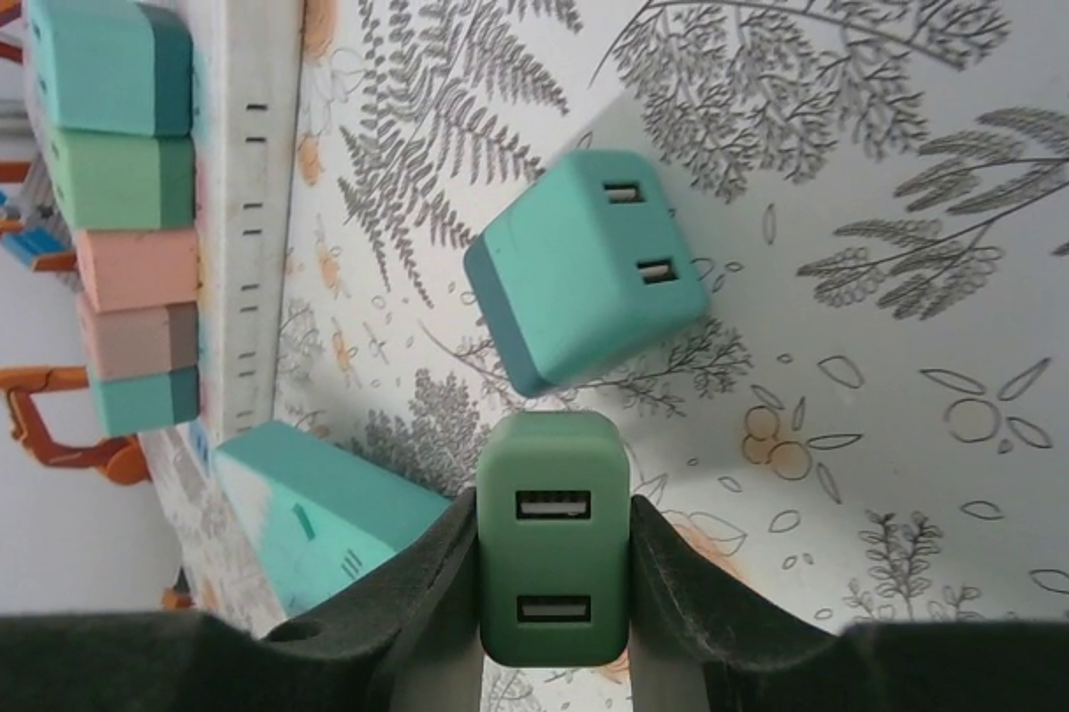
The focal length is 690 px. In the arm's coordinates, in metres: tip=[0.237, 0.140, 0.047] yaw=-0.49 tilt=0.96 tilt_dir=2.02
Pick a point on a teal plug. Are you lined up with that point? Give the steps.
Teal plug: pixel (552, 470)
Where the gripper would land if lowered straight down: (668, 463)
Gap right in the image ≈ 0.021 m (as if seen from straight overhead; perspective puts the point's pixel left of the landing spot)
Gap up in the image ≈ 0.022 m
Image right, in the arm's axes = (cos(yaw), sin(yaw)) = (cos(-0.49), sin(-0.49)) = (0.882, -0.471)
Image up, in the arm's axes = (-sin(yaw), cos(yaw)) = (0.471, 0.882)
Move = gap right × image right + gap up × image up = 0.021 × (0.882, -0.471) + 0.022 × (0.471, 0.882) = (0.029, 0.010) m
New position = tip + move = (0.237, 0.140) + (0.029, 0.010) = (0.266, 0.150) m
Length of the move = √(0.029² + 0.010²) = 0.031 m
Lined up (within 0.02 m)? 0.031 ≥ 0.02, so no
